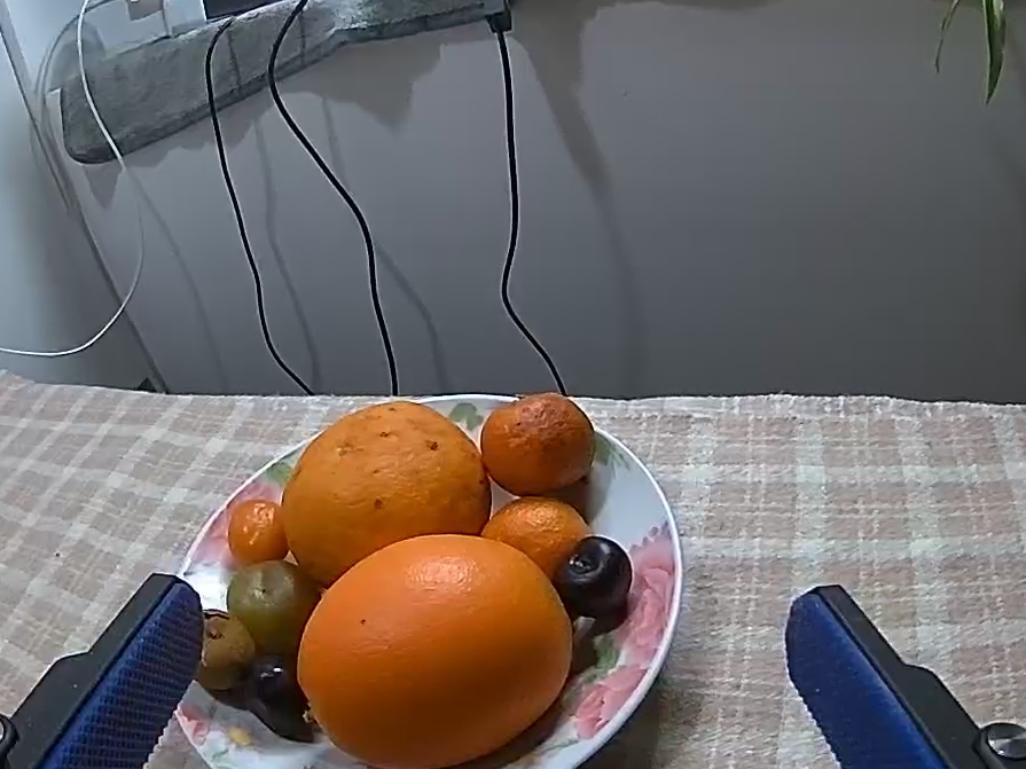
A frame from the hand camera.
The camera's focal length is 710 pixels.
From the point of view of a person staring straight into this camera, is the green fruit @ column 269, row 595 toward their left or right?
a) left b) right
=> b
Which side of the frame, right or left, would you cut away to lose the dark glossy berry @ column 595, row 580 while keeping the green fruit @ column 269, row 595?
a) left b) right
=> b
